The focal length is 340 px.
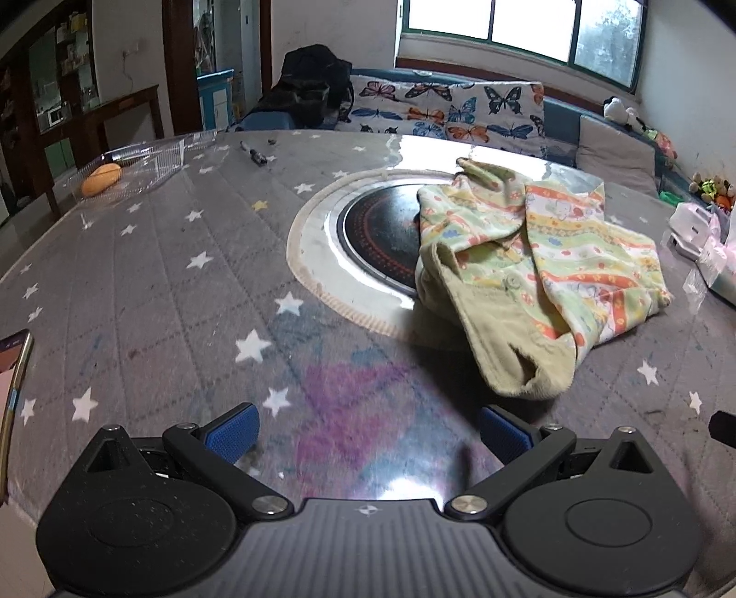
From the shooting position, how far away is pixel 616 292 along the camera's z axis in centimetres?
22.9

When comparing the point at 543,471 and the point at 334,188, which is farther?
the point at 334,188

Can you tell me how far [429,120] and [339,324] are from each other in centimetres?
183.0

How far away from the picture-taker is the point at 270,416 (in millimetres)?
172

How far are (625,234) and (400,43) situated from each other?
257.0 cm

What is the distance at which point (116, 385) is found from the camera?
173 mm

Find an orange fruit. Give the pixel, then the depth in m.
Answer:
[100, 179], 0.395 m

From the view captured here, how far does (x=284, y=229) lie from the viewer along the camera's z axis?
30.6cm

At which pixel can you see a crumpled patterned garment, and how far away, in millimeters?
(538,262), 260 millimeters

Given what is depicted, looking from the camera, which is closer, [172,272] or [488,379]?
[488,379]

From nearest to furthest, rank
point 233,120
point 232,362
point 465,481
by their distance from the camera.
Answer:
point 465,481
point 232,362
point 233,120

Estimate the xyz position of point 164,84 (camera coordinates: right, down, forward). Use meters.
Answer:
(-1.576, -1.827, 1.743)

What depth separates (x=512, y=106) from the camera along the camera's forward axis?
1.522 meters

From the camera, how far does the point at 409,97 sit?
1580mm

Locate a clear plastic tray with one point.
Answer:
(152,158)

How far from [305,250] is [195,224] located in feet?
0.458

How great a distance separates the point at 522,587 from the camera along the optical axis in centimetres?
3.6

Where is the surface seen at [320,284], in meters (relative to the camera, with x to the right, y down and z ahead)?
(-0.037, -0.029, 0.251)

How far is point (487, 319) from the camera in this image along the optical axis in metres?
0.167

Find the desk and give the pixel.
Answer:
[152, 293]

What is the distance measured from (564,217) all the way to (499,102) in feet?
5.752

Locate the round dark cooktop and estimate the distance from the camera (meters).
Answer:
(377,248), 0.294 meters
